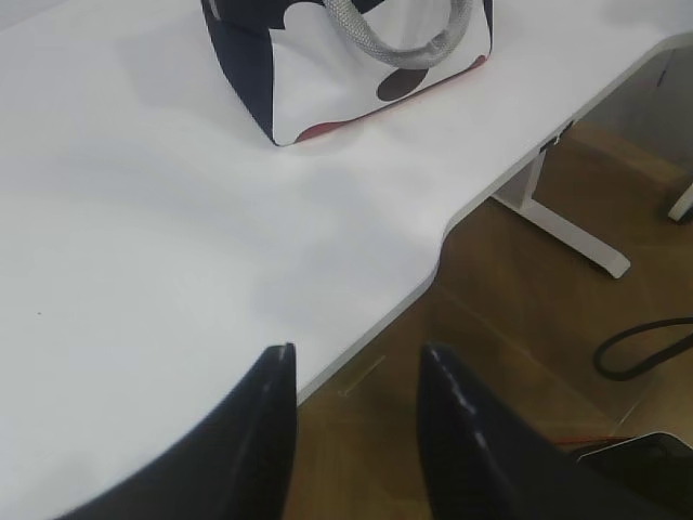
[INFO] nearest to cam (the surface at (x=466, y=425)|the table leg at (x=563, y=228)): The surface at (x=466, y=425).
[INFO] depth reading for the surface at (x=105, y=180): 45.4 cm.
[INFO] distance from the surface at (x=221, y=224) to the table leg at (x=563, y=228): 104.8 cm.
[INFO] spatial distance the surface at (x=105, y=180) to the surface at (x=690, y=67): 126.2 cm.
[INFO] estimated depth of the surface at (x=28, y=388): 34.1 cm.
[INFO] line length the surface at (x=35, y=211) to the surface at (x=466, y=425): 45.1 cm.
[INFO] the surface at (x=690, y=67) minus the surface at (x=35, y=211) depth: 75.5 cm.
[INFO] the surface at (x=221, y=224) distance to camera: 41.3 cm.
